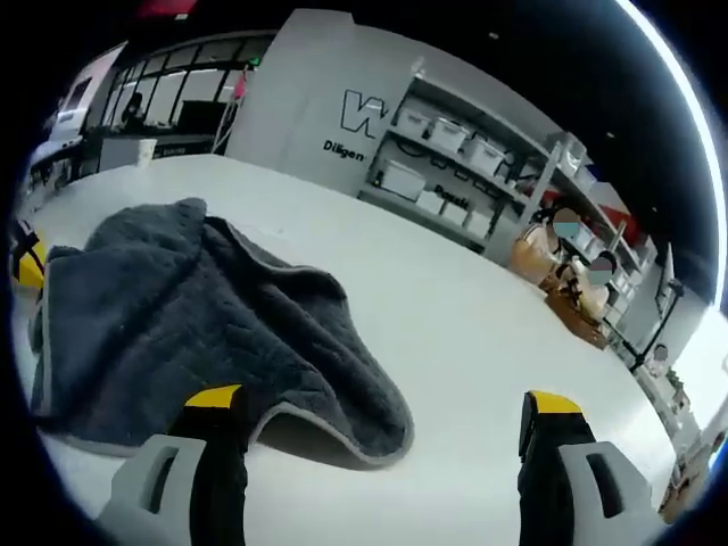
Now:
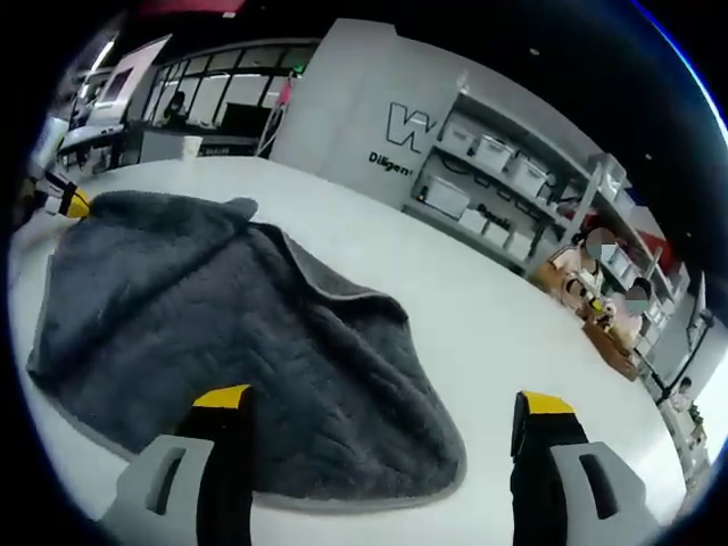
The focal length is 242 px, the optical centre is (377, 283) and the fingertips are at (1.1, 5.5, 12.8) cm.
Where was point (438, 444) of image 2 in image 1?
[383, 409]
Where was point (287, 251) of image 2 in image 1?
[234, 241]
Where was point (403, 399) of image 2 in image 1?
[345, 366]
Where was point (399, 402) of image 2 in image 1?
[342, 369]
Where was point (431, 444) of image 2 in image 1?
[376, 410]
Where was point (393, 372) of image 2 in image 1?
[334, 342]
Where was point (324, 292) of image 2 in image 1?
[267, 265]
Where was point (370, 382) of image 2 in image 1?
[314, 352]
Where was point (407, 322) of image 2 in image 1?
[345, 301]
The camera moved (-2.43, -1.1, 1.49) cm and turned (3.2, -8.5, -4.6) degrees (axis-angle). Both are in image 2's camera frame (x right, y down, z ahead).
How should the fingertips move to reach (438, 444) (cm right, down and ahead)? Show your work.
In image 1: (383, 409)
Lens distortion: too large to triangulate
Depth ≈ 14.5 cm
Right of the camera ≈ 4.5 cm
Down from the camera ≈ 11.8 cm
From the fingertips = (right, down, depth) − fingertips = (4.5, 11.8, 14.5) − (1.1, 5.5, 12.8) = (3.4, 6.3, 1.7) cm
Is that point where the fingertips would close? no
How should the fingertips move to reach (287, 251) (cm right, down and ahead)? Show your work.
In image 1: (234, 241)
Lens distortion: too large to triangulate
Depth ≈ 25.9 cm
Right of the camera ≈ -10.2 cm
Down from the camera ≈ -3.6 cm
From the fingertips = (right, down, depth) − fingertips = (-10.2, -3.6, 25.9) − (1.1, 5.5, 12.8) = (-11.3, -9.1, 13.1) cm
Is that point where the fingertips would close? no
